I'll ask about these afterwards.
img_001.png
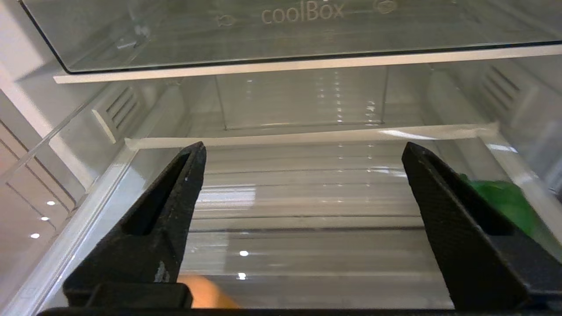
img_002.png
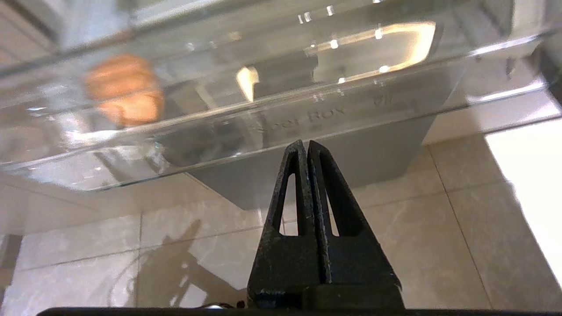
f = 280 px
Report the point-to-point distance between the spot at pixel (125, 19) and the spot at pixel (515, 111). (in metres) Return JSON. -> {"answer_m": 1.217}
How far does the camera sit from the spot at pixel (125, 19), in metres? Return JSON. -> {"answer_m": 0.368}
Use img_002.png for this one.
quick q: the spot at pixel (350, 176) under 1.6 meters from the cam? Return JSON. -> {"answer": true}
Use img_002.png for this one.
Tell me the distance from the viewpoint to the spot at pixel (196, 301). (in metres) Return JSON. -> {"answer_m": 1.051}
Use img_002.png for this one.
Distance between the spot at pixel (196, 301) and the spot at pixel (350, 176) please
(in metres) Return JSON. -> {"answer_m": 0.729}
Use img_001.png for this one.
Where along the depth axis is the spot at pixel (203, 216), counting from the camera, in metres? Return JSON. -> {"answer_m": 0.367}
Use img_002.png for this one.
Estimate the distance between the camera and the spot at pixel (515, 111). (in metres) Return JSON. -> {"answer_m": 1.000}
